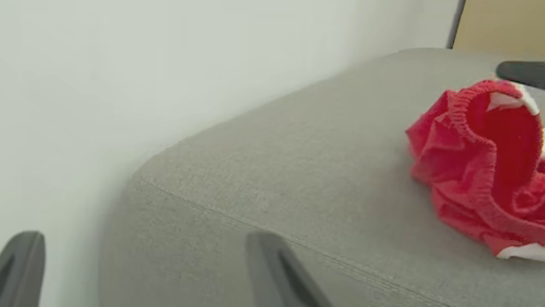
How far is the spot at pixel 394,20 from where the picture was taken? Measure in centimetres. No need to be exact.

123

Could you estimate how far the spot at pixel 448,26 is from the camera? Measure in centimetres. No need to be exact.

164

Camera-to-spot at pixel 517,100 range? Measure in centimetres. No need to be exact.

41

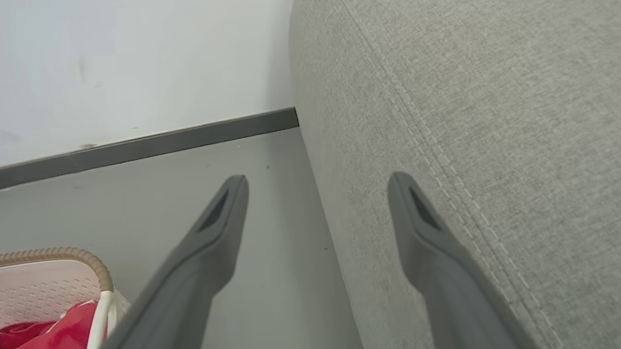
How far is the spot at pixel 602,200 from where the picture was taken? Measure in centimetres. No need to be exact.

12

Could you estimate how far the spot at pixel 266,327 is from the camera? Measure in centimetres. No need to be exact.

42

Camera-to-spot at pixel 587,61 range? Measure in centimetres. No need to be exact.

15

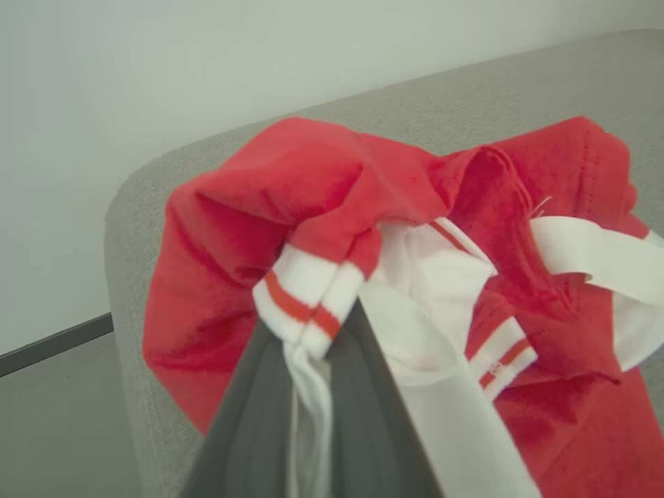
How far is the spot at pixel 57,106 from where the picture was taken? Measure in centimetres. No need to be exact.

34

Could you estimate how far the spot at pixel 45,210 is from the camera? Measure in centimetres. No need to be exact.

41

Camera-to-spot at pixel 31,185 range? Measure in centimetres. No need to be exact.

38

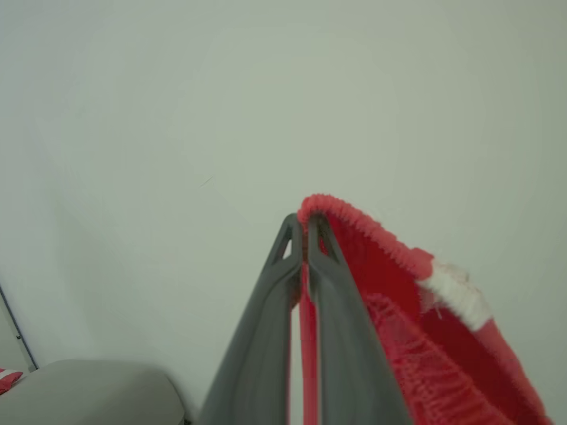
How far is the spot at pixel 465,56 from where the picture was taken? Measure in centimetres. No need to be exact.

34

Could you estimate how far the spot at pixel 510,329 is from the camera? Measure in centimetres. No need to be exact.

42

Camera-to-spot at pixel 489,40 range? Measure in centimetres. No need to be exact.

34

